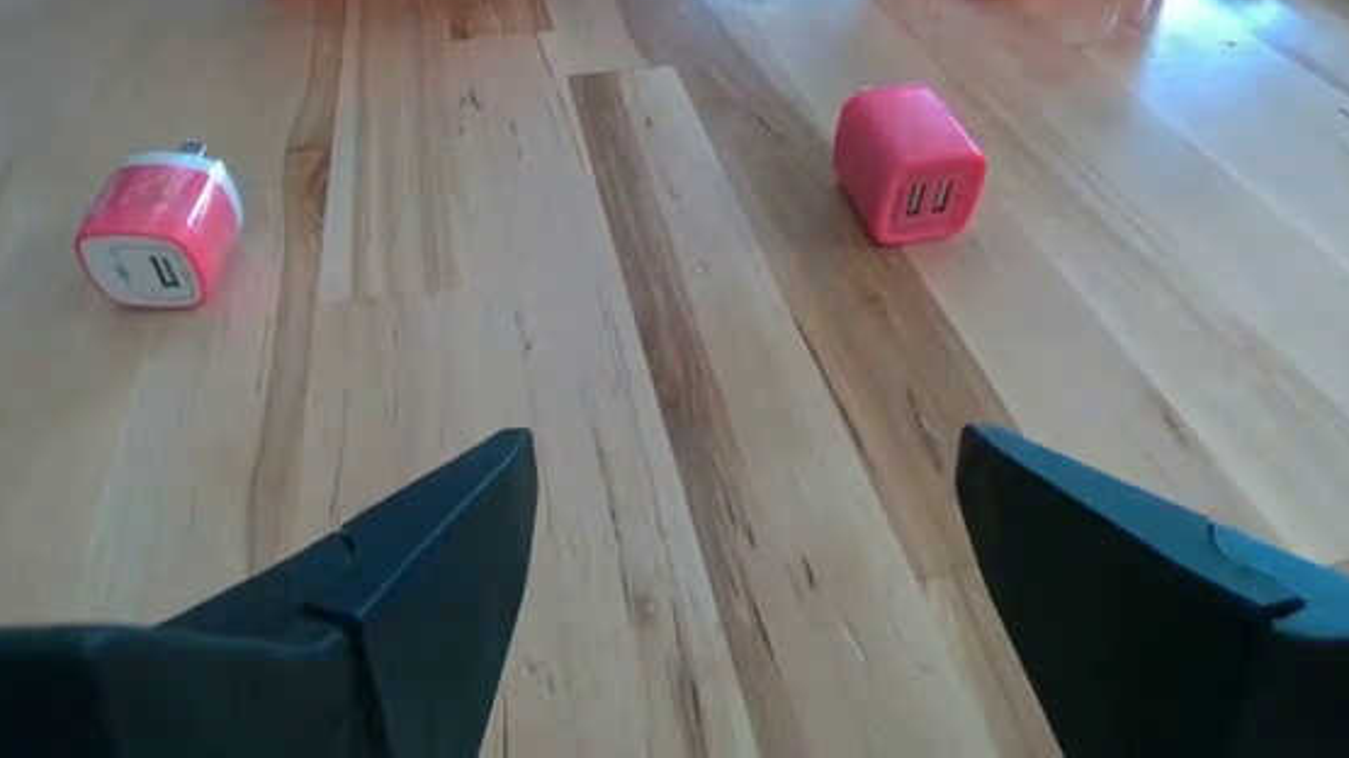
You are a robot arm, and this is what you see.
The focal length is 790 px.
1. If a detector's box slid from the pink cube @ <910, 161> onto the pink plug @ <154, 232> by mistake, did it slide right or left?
left
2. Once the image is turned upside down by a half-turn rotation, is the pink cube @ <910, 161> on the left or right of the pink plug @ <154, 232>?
left
